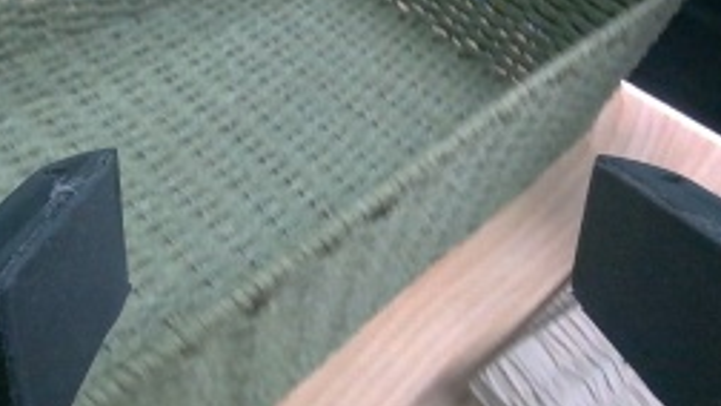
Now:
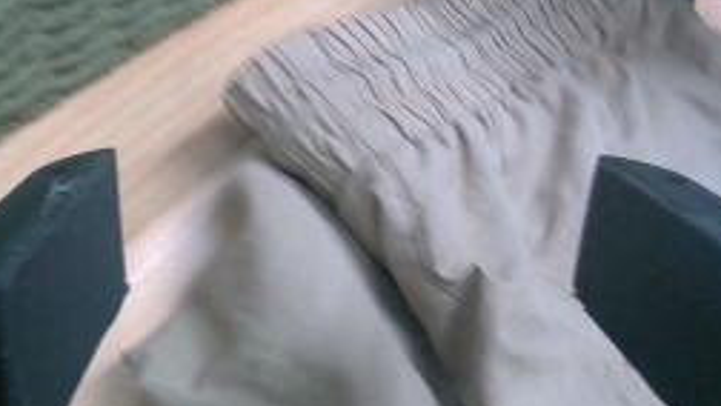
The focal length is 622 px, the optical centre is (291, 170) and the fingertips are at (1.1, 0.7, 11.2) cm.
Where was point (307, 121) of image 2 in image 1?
out of view
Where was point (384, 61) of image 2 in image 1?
[597, 362]
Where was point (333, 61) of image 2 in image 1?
[558, 365]
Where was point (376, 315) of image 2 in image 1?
out of view
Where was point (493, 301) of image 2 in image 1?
out of view
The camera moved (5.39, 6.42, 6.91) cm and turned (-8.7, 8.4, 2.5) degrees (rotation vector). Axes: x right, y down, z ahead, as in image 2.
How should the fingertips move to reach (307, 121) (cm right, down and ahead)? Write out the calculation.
In image 1: out of view, so can't triangulate
Depth by eye: about 16.7 cm
Right of the camera = (x - centre x) * depth / focal length = (307 - 291) * 16.7 / 622 = 0.4 cm
Down from the camera = (y - centre y) * depth / focal length = (121 - 170) * 16.7 / 622 = -1.3 cm
Offset = (right, down, depth) - fingertips = (0.4, -1.3, 16.7) - (1.1, 0.7, 11.2) = (-0.7, -2.0, 5.5) cm
Between the fingers? no
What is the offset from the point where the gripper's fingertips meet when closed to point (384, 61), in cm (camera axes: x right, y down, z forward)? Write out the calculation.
In image 1: (597, 362)
Lens distortion: small
With the camera's turn undone = (597, 362) rotated by (8.7, -8.4, -2.5) degrees = (488, 244)
Shift in y = 244 - 61 = 183 px
Pixels from centre = 244 - 170 = 74 px
Depth = (focal length * move down - pixels from centre * move ahead) / shift = (622 * 6.42 - 74 * 6.91) / 183 = (3993.24 - 511.34) / 183 = 3481.9 / 183 = 19.0 cm
Right of the camera = (x - centre x) * depth / focal length = (384 - 291) * 19.0 / 622 = 2.8 cm
Down from the camera = (y - centre y) * depth / focal length = (61 - 170) * 19.0 / 622 = -3.3 cm
Offset = (right, down, depth) - fingertips = (2.8, -3.3, 19.0) - (1.1, 0.7, 11.2) = (1.7, -4.0, 7.8) cm
Between the fingers? no
